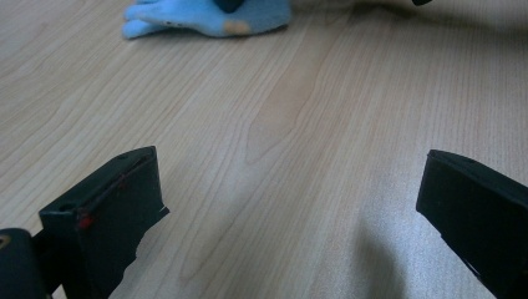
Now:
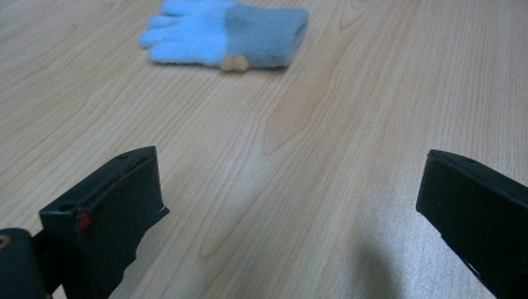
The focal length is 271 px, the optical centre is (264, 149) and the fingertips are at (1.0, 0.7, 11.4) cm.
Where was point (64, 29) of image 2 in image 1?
[32, 28]
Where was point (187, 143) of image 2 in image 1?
[166, 153]
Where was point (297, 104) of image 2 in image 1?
[281, 107]
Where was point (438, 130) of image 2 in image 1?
[428, 132]
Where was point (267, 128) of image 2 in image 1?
[250, 135]
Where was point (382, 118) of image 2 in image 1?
[371, 121]
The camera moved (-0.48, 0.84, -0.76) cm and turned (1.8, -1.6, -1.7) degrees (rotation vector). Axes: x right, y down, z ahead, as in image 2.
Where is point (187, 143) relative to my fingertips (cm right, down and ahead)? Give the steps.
In image 1: (166, 153)
Lens distortion: small
With the camera's turn undone = (166, 153) rotated by (-1.8, 1.6, 1.7) degrees = (174, 159)
Shift in y = 159 - 143 = 16 px
Pixels from centre = 159 - 149 = 10 px
Depth = (focal length * move down - pixels from centre * move ahead) / shift = (271 * 0.84 - 10 * (-0.76)) / 16 = (227.64 - (-7.6)) / 16 = 235.24 / 16 = 14.7 cm
Right of the camera = (x - centre x) * depth / focal length = (187 - 264) * 14.7 / 271 = -4.2 cm
Down from the camera = (y - centre y) * depth / focal length = (143 - 149) * 14.7 / 271 = -0.3 cm
From the fingertips = (right, down, depth) - fingertips = (-4.2, -0.3, 14.7) - (1.0, 0.7, 11.4) = (-5.2, -1.0, 3.3) cm
If I closed now, would that point be between the fingertips? no
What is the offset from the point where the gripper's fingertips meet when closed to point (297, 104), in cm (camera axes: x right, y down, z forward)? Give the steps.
In image 1: (281, 107)
Lens distortion: small
With the camera's turn undone = (281, 107) rotated by (-1.8, 1.6, 1.7) degrees = (290, 116)
Shift in y = 116 - 104 = 12 px
Pixels from centre = 116 - 149 = -33 px
Depth = (focal length * move down - pixels from centre * move ahead) / shift = (271 * 0.84 - (-33) * (-0.76)) / 12 = (227.64 - 25.08) / 12 = 202.56 / 12 = 16.9 cm
Right of the camera = (x - centre x) * depth / focal length = (297 - 264) * 16.9 / 271 = 2.1 cm
Down from the camera = (y - centre y) * depth / focal length = (104 - 149) * 16.9 / 271 = -2.8 cm
From the fingertips = (right, down, depth) - fingertips = (2.1, -2.8, 16.9) - (1.0, 0.7, 11.4) = (1.1, -3.5, 5.5) cm
If I closed now, would that point be between the fingertips? no
